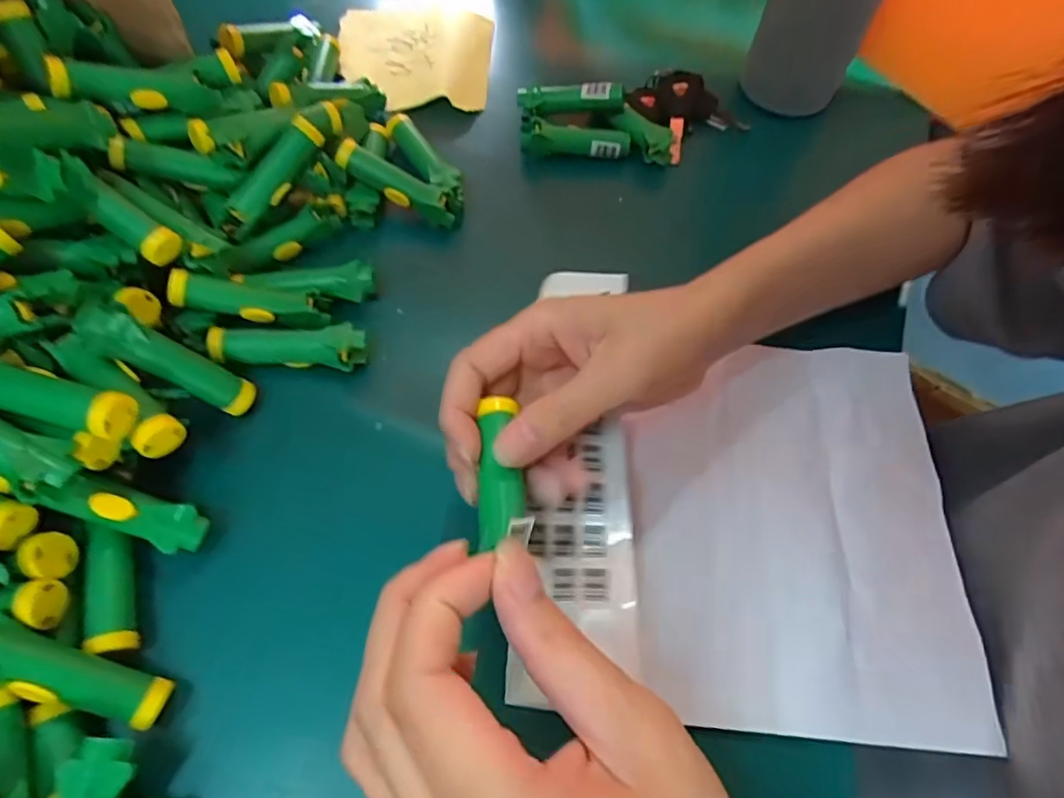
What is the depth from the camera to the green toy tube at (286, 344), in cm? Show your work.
Edges: (206, 347), (368, 347)
Actual size parallel to the image plane ≈ 9.0 cm
Size in pixels = 368 − 206 = 162 px
Focal length ≈ 590 px
Depth = focal length × actual size ÷ size in pixels = 590 × 9.0 ÷ 162 = 32.8 cm
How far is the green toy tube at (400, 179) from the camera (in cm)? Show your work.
Edges: (336, 150), (455, 217)
Actual size parallel to the image plane ≈ 8.7 cm
Size in pixels = √((455 − 336)² + (217 − 150)²) = 137 px
Depth = focal length × actual size ÷ size in pixels = 590 × 8.7 ÷ 137 = 37.5 cm
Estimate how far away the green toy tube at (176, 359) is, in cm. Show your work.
Edges: (76, 315), (253, 403)
Actual size parallel to the image plane ≈ 9.6 cm
Size in pixels = √((253 − 76)² + (403 − 315)²) = 198 px
Depth = focal length × actual size ÷ size in pixels = 590 × 9.6 ÷ 198 = 28.6 cm
